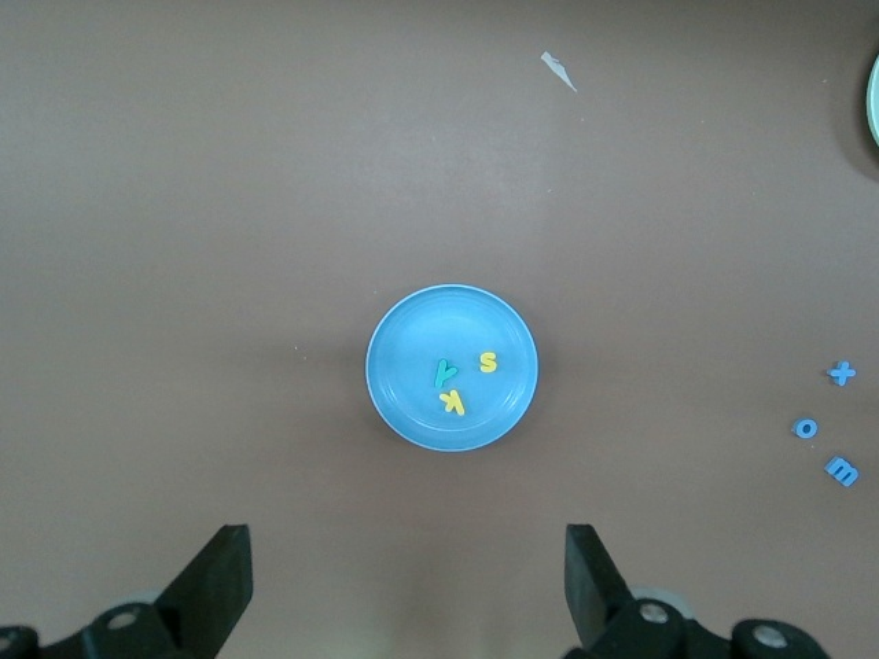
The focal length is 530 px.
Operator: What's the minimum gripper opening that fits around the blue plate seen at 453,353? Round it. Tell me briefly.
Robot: The width of the blue plate seen at 453,353 is 20 centimetres.
